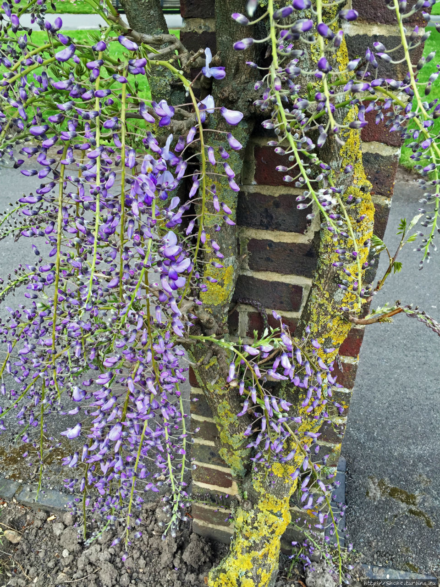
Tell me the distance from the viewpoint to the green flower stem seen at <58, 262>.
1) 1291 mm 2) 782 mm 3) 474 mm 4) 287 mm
1

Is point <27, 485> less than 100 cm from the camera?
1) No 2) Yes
1

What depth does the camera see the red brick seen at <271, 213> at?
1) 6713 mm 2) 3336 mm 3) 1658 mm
3

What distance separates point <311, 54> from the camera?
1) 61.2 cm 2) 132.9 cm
2

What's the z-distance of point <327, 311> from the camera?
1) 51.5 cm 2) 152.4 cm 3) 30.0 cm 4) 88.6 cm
2

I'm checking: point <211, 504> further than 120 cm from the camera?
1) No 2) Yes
2

